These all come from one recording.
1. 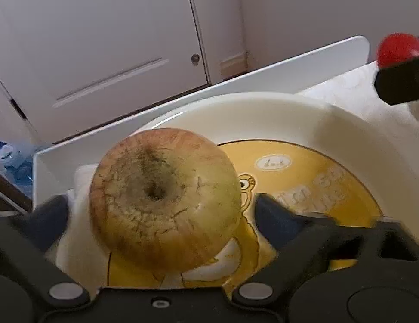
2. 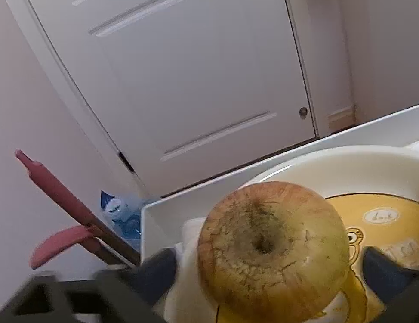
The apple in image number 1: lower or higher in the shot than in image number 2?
higher
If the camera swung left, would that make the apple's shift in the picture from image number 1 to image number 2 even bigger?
yes
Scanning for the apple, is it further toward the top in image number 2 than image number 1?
no
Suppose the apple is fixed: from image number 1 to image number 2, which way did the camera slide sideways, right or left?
left
